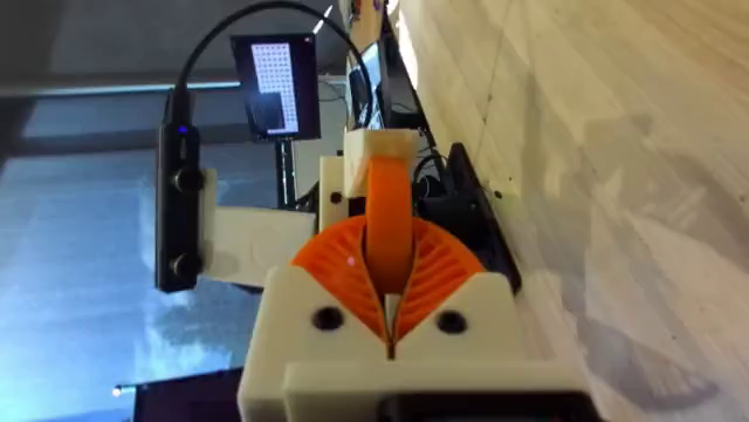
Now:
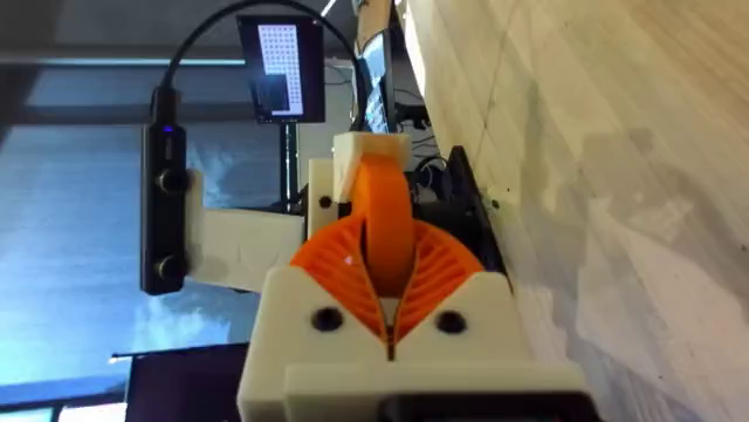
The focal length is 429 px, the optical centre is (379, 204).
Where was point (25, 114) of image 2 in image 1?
[22, 146]
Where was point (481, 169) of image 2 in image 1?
[482, 162]
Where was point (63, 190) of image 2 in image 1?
[62, 219]
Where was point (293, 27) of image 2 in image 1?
[285, 45]
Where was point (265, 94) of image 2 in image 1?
[260, 113]
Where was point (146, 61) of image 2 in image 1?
[145, 87]
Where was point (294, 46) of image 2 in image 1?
[287, 64]
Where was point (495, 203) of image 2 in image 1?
[498, 193]
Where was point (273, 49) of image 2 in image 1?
[267, 68]
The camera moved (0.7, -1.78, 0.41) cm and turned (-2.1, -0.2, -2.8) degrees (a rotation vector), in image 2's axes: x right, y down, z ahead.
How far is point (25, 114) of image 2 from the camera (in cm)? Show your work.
Same point in image 1: (22, 146)
Lens distortion: small
Without the rotation = (22, 146) rotated by (2.1, 0.2, 2.8) degrees = (26, 113)
Disparity in x = 26 − 25 = 1 px, too small to triangulate
Depth by eye ≈ 337.6 cm
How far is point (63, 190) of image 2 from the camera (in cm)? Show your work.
Same point in image 1: (62, 219)
Lens distortion: small
Without the rotation = (62, 219) rotated by (2.1, 0.2, 2.8) degrees = (64, 188)
Disparity in y = 188 − 190 = -2 px, too small to triangulate
Depth by eye ≈ 318.7 cm
